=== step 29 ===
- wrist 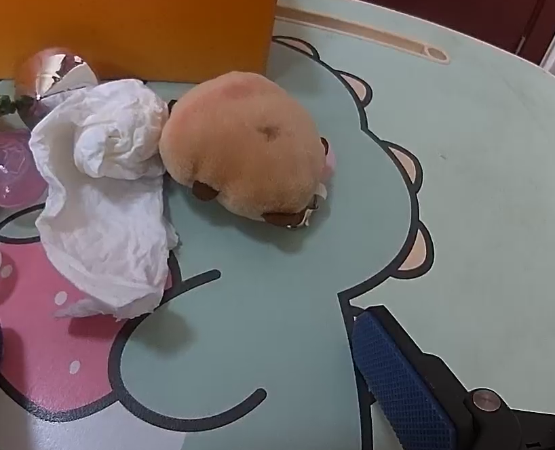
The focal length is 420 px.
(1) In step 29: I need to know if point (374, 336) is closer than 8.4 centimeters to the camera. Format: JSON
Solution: {"answer": false}
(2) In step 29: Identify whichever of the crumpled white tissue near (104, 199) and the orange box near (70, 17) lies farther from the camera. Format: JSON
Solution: {"answer": "orange box"}
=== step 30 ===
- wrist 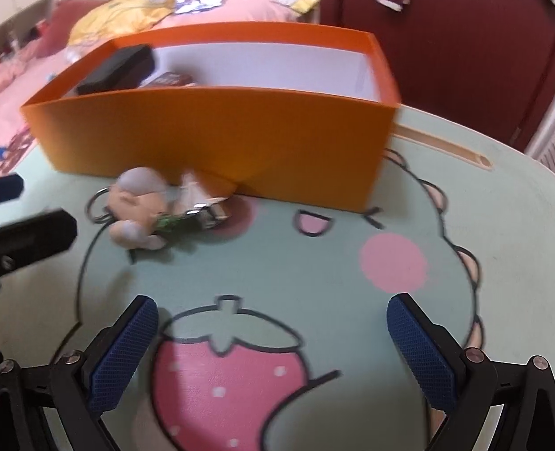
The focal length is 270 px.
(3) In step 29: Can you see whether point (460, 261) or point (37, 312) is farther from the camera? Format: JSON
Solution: {"answer": "point (460, 261)"}
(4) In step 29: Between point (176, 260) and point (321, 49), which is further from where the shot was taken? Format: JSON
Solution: {"answer": "point (321, 49)"}
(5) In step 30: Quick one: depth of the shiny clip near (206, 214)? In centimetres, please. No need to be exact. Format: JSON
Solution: {"answer_cm": 12}
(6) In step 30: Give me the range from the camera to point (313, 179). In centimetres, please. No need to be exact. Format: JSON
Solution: {"answer_cm": 13}
